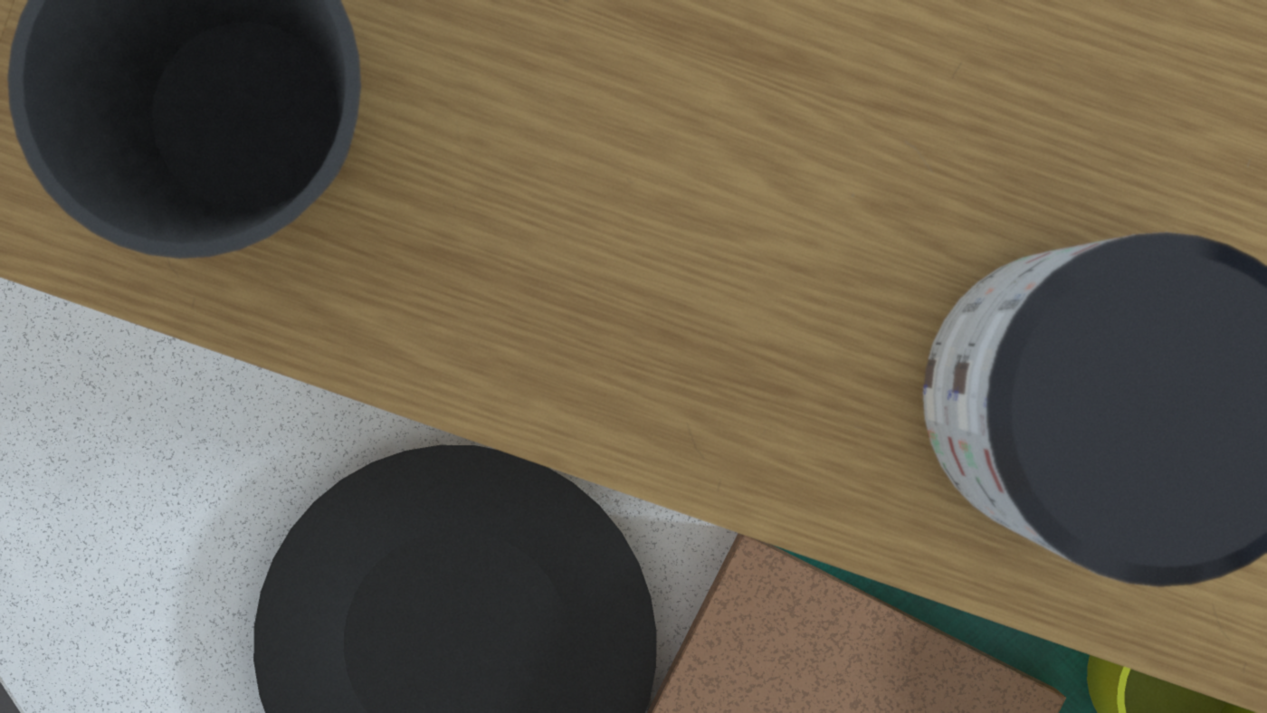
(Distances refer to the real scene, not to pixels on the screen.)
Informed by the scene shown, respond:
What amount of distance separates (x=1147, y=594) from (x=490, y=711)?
0.62m

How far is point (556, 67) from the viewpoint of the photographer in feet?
2.07

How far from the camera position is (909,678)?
119.2cm

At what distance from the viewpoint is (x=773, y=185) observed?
63.1 cm

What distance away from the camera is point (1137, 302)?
50.9 centimetres

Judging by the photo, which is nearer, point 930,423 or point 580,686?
point 930,423

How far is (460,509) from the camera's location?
1.22 m

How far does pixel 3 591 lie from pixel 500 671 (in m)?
0.22

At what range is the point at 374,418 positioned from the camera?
122.3cm

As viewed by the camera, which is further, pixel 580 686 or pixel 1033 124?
pixel 580 686

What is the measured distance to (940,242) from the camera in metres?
0.63

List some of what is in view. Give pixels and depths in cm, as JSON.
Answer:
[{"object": "cup", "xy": [185, 115], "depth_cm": 62.7}]

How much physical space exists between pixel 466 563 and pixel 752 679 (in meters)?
0.14

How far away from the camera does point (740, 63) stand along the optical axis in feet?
2.07

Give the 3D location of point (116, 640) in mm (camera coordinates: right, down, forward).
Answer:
(-230, 126, 1224)

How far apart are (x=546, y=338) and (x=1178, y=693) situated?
2.170ft

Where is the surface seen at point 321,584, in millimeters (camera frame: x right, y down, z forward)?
(-137, 101, 1213)
